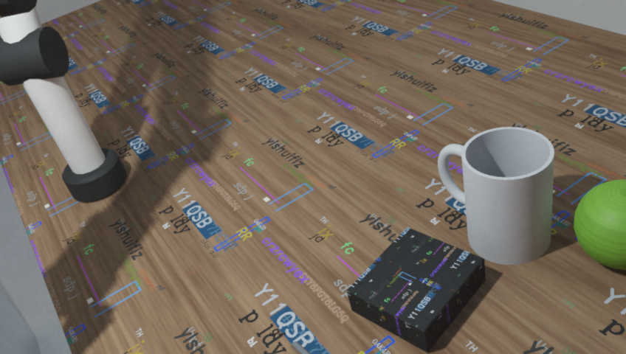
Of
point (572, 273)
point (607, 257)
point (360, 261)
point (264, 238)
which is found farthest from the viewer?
point (264, 238)

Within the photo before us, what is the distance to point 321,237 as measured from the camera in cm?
58.6

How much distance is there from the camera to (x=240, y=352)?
49.7 cm

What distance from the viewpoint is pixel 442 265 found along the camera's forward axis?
48.8 centimetres

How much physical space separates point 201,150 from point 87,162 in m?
0.139

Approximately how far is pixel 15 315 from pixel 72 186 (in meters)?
1.060

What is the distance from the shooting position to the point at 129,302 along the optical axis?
22.50 inches

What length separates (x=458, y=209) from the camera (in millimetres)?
576

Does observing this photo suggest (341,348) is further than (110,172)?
No

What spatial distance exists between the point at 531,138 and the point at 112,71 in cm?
76.3

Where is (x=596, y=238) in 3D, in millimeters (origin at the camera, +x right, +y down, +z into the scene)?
(217, 47, 456)

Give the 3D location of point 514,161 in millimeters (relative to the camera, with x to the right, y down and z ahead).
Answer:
(177, -14, 521)

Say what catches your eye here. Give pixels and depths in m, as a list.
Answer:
- mug (506, 203): 0.468 m

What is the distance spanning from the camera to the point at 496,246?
0.501 m

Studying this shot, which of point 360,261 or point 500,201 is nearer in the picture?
point 500,201

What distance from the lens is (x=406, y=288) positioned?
1.565ft

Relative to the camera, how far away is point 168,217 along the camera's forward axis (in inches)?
26.16

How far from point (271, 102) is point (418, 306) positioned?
438 mm
